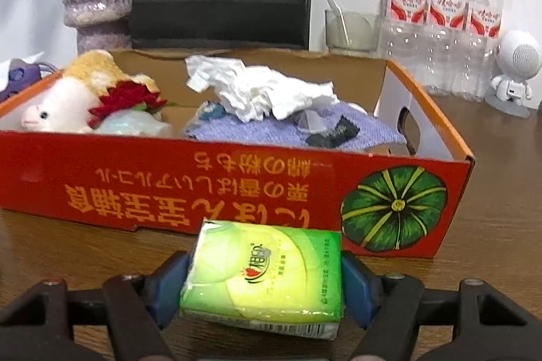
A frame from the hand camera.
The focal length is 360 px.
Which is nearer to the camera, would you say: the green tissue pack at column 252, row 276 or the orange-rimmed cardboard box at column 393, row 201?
The green tissue pack
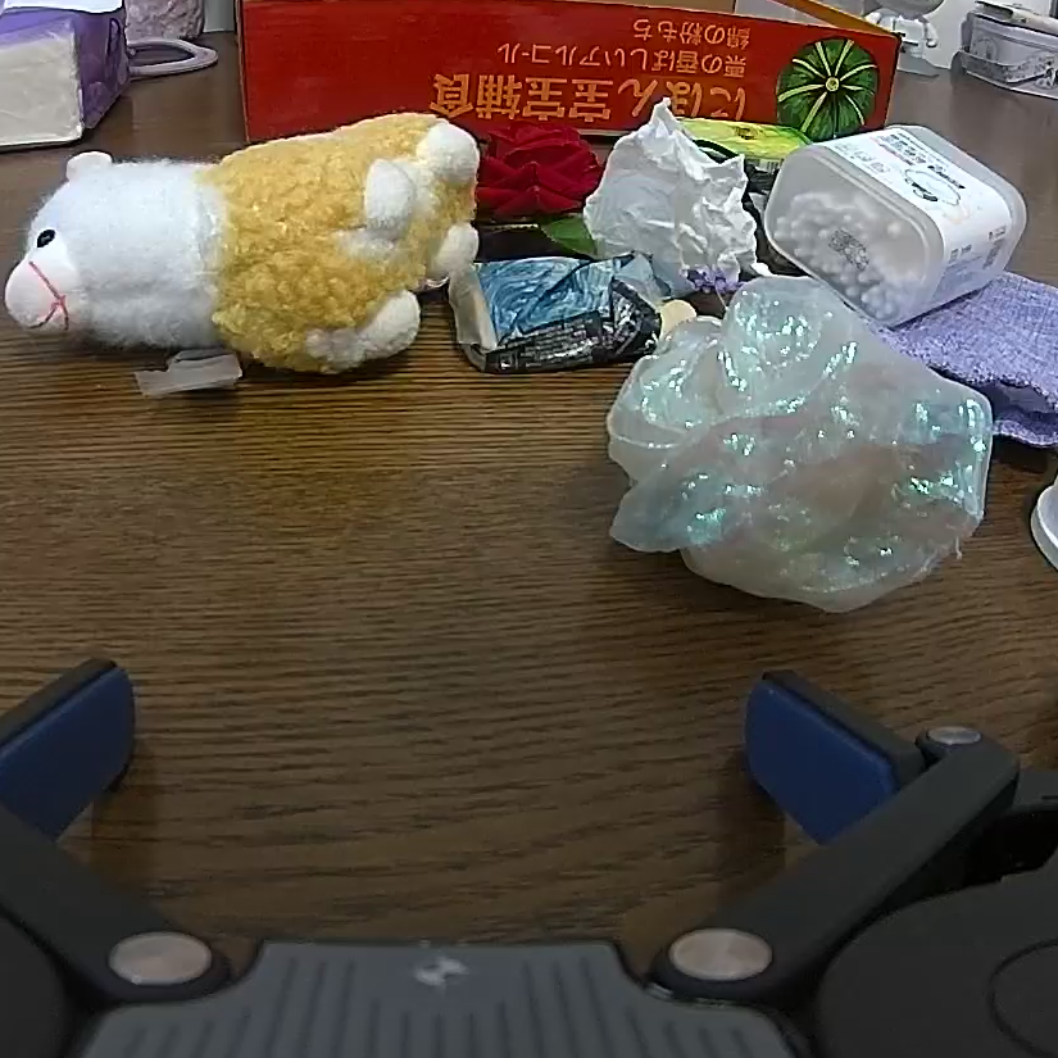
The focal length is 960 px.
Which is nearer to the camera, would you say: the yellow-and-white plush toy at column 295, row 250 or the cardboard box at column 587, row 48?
The yellow-and-white plush toy
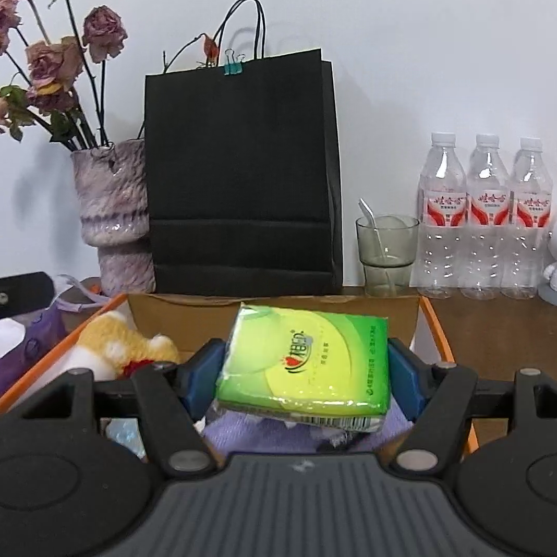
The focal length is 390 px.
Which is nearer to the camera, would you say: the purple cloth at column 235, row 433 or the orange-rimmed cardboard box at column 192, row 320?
The purple cloth
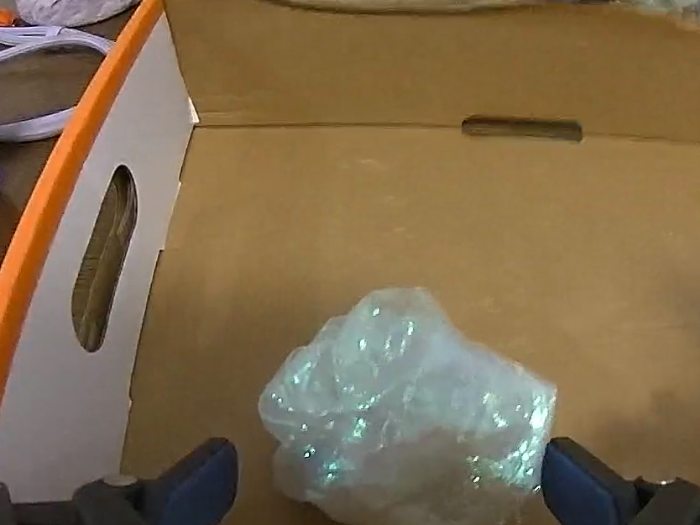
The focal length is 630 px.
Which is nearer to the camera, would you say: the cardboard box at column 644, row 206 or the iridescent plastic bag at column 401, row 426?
The iridescent plastic bag
